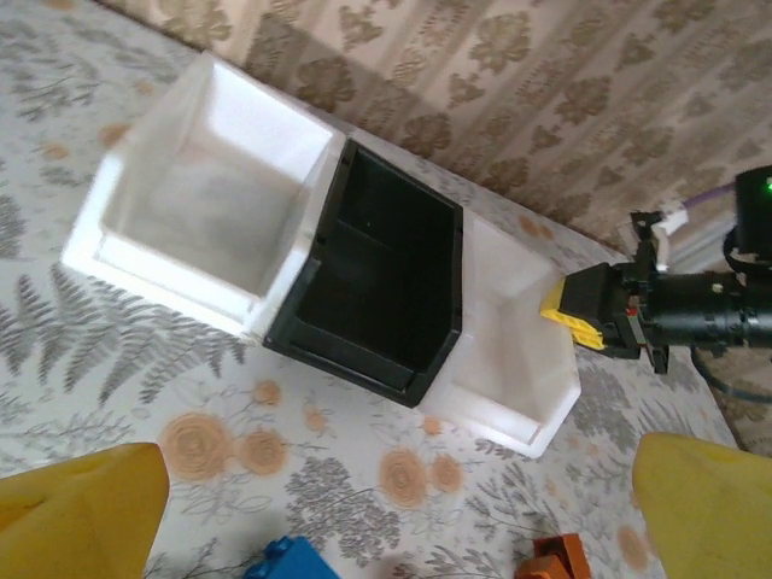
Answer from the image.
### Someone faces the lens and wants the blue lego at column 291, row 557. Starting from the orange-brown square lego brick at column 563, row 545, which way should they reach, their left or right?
right

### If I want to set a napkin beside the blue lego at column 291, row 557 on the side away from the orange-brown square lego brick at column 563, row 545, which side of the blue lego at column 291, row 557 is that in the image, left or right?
left

